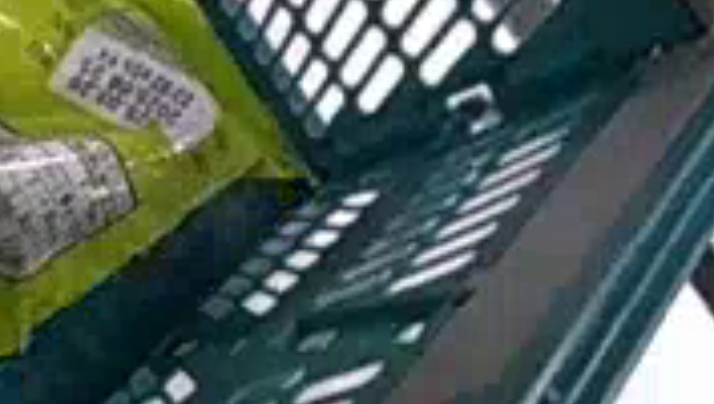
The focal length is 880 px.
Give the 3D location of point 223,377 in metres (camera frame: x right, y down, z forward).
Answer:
(-0.030, 0.039, 0.190)

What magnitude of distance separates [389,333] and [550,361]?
0.140 feet

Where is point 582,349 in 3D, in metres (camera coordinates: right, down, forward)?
(0.030, 0.020, 0.123)

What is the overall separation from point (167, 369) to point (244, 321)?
0.079 ft

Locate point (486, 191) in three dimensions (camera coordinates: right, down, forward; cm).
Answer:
(2.6, -0.2, 18.9)

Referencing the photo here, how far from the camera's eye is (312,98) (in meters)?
0.26

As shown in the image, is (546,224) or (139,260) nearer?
(546,224)

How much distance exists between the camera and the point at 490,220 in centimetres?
17.5

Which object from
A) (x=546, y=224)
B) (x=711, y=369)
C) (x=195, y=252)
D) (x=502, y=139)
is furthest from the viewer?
(x=711, y=369)

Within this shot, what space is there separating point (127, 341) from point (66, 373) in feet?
0.06

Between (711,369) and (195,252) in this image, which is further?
(711,369)

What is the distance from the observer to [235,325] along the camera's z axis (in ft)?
0.71

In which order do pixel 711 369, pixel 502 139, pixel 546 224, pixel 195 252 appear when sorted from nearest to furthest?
1. pixel 546 224
2. pixel 502 139
3. pixel 195 252
4. pixel 711 369

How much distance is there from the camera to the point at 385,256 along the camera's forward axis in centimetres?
19.2

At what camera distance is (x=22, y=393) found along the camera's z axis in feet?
0.70

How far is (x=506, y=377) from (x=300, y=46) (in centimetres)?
15.4

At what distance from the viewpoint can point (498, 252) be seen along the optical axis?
0.518ft

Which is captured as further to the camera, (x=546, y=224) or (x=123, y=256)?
(x=123, y=256)

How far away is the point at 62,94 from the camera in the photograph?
0.23 m

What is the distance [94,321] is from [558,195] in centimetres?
12.9

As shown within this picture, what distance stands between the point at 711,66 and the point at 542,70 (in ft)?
0.15

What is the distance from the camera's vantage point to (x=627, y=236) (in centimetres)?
13.7

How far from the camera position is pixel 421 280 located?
0.550 ft
